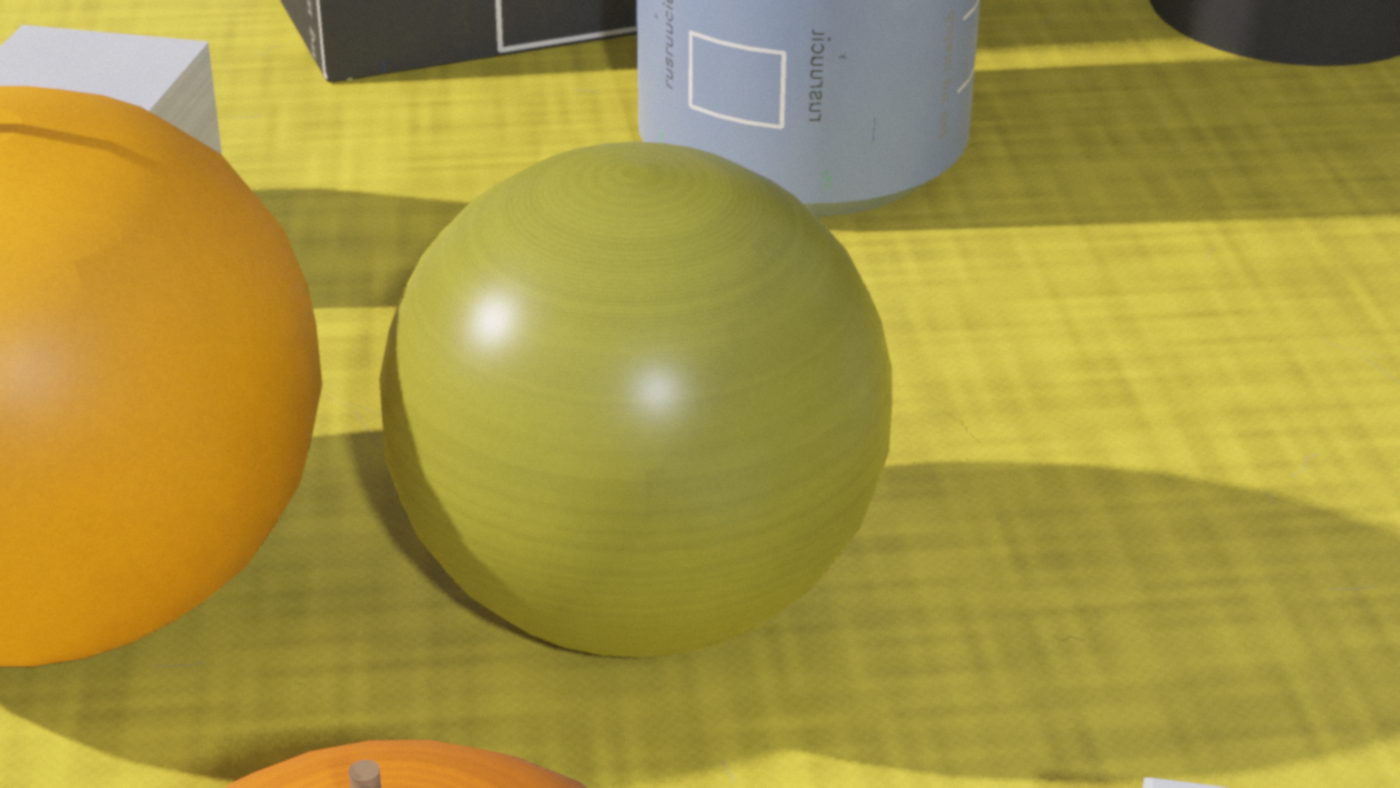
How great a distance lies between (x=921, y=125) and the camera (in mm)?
398

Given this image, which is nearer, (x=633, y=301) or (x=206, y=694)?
(x=633, y=301)

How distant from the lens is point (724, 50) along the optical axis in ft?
1.269

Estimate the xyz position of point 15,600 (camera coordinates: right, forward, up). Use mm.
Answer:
(-82, 272, -25)

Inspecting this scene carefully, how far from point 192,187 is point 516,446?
5.4 cm

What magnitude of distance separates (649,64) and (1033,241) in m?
0.075

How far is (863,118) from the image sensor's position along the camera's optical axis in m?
0.391

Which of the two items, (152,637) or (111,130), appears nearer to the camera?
(111,130)

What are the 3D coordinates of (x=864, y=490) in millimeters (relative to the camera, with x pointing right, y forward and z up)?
(21, 286, -12)

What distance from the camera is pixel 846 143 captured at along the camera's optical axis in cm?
39.3

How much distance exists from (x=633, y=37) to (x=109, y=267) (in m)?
0.217

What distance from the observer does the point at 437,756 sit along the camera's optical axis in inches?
8.12

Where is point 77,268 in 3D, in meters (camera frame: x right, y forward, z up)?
(-0.072, 0.265, 0.015)

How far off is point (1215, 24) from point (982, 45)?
0.155 feet

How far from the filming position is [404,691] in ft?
0.983

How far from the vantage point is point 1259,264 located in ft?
1.293

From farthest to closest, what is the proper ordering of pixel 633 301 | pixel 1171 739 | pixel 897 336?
pixel 897 336, pixel 1171 739, pixel 633 301

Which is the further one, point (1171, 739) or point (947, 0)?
point (947, 0)

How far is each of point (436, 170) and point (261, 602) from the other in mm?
127

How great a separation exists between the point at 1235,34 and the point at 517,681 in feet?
0.774

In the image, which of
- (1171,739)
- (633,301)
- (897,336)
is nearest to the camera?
(633,301)

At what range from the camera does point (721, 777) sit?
0.287 meters

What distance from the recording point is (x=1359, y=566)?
1.062 ft
